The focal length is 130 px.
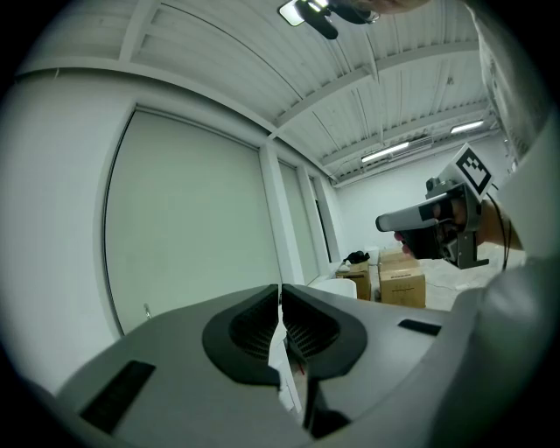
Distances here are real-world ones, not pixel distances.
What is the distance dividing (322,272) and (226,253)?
1890 millimetres

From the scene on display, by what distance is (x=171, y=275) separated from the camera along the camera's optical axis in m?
0.693

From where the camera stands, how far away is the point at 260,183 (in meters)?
1.641

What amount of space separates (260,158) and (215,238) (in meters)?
1.261

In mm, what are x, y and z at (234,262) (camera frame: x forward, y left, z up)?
(1111, 400, -352)

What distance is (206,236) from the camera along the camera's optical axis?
96.6 cm

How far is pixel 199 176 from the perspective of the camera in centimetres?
101.0

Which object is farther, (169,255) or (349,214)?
(349,214)

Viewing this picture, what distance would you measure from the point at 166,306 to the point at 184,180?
92.5 cm

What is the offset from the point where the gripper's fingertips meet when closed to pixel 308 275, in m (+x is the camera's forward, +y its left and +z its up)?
(1.899, -0.461, -0.795)

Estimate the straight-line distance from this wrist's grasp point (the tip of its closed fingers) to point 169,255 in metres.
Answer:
0.972

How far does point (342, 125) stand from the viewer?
1.904 m

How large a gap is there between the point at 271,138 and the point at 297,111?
20.82 inches

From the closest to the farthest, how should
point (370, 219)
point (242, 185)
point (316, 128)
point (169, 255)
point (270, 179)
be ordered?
point (169, 255) < point (242, 185) < point (270, 179) < point (316, 128) < point (370, 219)

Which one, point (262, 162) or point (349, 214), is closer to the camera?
point (262, 162)

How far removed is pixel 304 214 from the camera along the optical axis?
2353 millimetres

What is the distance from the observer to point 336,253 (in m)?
2.955

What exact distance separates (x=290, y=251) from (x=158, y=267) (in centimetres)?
125.1

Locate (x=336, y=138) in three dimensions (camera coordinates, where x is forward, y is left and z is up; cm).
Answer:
(227.5, -115.1, 169.0)

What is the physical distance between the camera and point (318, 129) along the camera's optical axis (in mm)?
1972

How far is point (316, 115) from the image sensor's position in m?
1.650

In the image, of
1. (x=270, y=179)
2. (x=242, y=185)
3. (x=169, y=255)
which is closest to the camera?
(x=169, y=255)

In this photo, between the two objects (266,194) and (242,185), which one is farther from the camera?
(266,194)

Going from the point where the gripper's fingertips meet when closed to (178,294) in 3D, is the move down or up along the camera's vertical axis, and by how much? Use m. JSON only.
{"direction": "down", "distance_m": 0.430}

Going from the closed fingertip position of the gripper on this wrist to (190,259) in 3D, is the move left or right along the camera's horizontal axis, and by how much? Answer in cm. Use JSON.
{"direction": "left", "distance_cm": 64.6}

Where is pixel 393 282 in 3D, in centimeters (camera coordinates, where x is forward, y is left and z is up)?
(123.5, -139.5, -73.2)

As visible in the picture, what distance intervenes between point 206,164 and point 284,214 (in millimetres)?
1018
